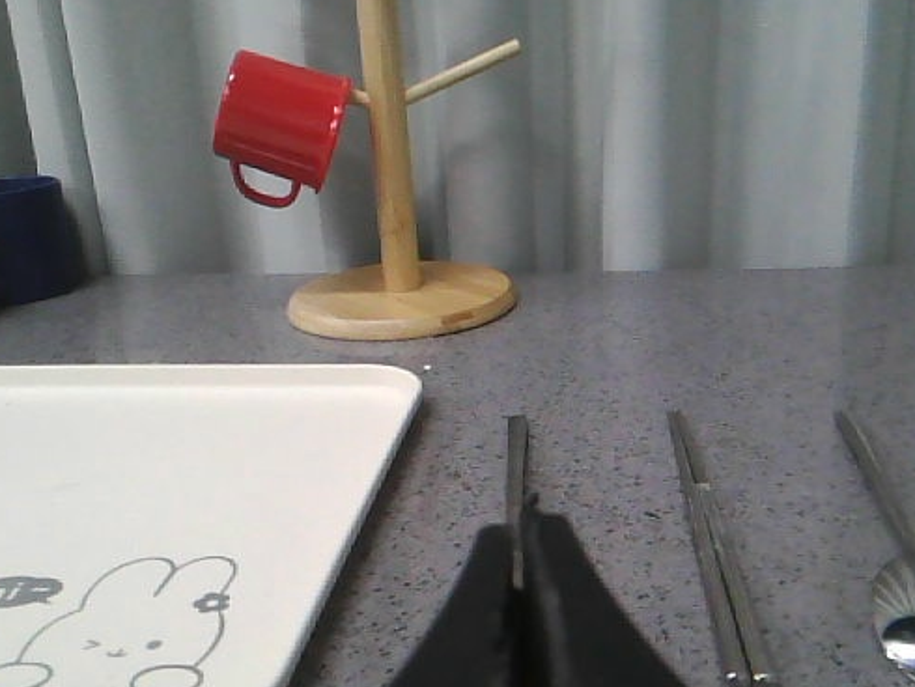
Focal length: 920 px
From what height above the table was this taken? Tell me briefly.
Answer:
The camera is at 7.1 inches.
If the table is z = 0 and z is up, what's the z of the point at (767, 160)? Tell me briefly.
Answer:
Its height is 2.9 inches.
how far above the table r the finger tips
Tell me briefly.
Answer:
I'd estimate 4.4 inches.
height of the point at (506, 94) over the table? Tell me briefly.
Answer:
It's 5.0 inches up.
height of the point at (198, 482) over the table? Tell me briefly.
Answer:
Its height is 0.0 inches.
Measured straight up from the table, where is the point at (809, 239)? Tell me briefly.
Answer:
It's 0.7 inches up.
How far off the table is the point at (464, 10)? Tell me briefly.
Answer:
Its height is 7.2 inches.
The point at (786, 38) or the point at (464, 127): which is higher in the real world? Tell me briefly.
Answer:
The point at (786, 38) is higher.
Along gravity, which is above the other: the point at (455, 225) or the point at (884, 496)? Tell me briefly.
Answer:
It's the point at (455, 225).
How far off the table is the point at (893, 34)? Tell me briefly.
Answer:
Its height is 6.1 inches.
